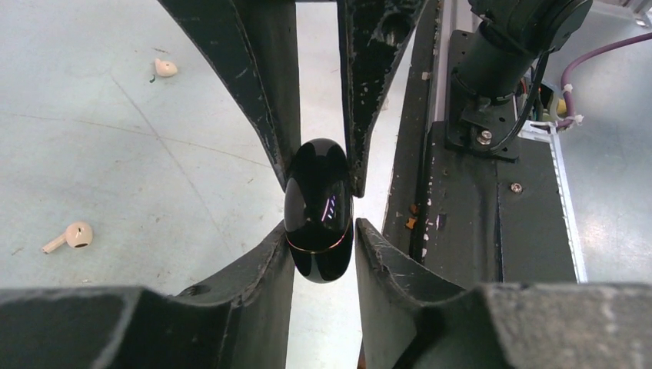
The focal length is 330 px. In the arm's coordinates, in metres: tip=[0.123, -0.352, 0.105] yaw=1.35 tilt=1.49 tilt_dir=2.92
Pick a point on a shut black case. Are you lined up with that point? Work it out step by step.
Shut black case: pixel (319, 185)
Going straight down, the gripper lands at: (322, 224)
Error right in the picture ≈ -0.004 m
Error up in the picture ≈ -0.004 m
Picture right, in the arm's axes = (cos(yaw), sin(yaw)) = (cos(1.35), sin(1.35)) = (0.219, 0.976)
Picture up, in the arm's axes = (-sin(yaw), cos(yaw)) = (-0.976, 0.219)
Move = error right * picture right + error up * picture up = -0.004 * (0.219, 0.976) + (-0.004) * (-0.976, 0.219) = (0.003, -0.005) m
Target = tip + move = (0.123, -0.352) + (0.003, -0.005) = (0.126, -0.357) m
Length of the move = sqrt(0.003^2 + (-0.005)^2) = 0.006 m
Lined up (within 0.02 m)? 0.006 < 0.02, so yes
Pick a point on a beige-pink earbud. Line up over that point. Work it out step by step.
Beige-pink earbud: pixel (72, 234)
Going straight down, the gripper lands at: (322, 224)
Error right in the picture ≈ -0.165 m
Error up in the picture ≈ 0.029 m (measured in the arm's xy plane; from this camera angle, the point appears below the landing spot)
Picture right, in the arm's axes = (cos(yaw), sin(yaw)) = (cos(1.35), sin(1.35)) = (0.219, 0.976)
Picture up, in the arm's axes = (-sin(yaw), cos(yaw)) = (-0.976, 0.219)
Move = error right * picture right + error up * picture up = -0.165 * (0.219, 0.976) + 0.029 * (-0.976, 0.219) = (-0.064, -0.155) m
Target = tip + move = (0.123, -0.352) + (-0.064, -0.155) = (0.059, -0.507) m
Length of the move = sqrt((-0.064)^2 + (-0.155)^2) = 0.168 m
Lined up to begin with (within 0.02 m)? 0.168 >= 0.02, so no
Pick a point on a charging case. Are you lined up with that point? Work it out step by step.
Charging case: pixel (319, 208)
Going straight down, the gripper lands at: (322, 224)
Error right in the picture ≈ -0.004 m
Error up in the picture ≈ -0.013 m (measured in the arm's xy plane; from this camera angle, the point appears above the landing spot)
Picture right, in the arm's axes = (cos(yaw), sin(yaw)) = (cos(1.35), sin(1.35)) = (0.219, 0.976)
Picture up, in the arm's axes = (-sin(yaw), cos(yaw)) = (-0.976, 0.219)
Move = error right * picture right + error up * picture up = -0.004 * (0.219, 0.976) + (-0.013) * (-0.976, 0.219) = (0.012, -0.007) m
Target = tip + move = (0.123, -0.352) + (0.012, -0.007) = (0.135, -0.359) m
Length of the move = sqrt(0.012^2 + (-0.007)^2) = 0.014 m
Lined up (within 0.02 m)? 0.014 < 0.02, so yes
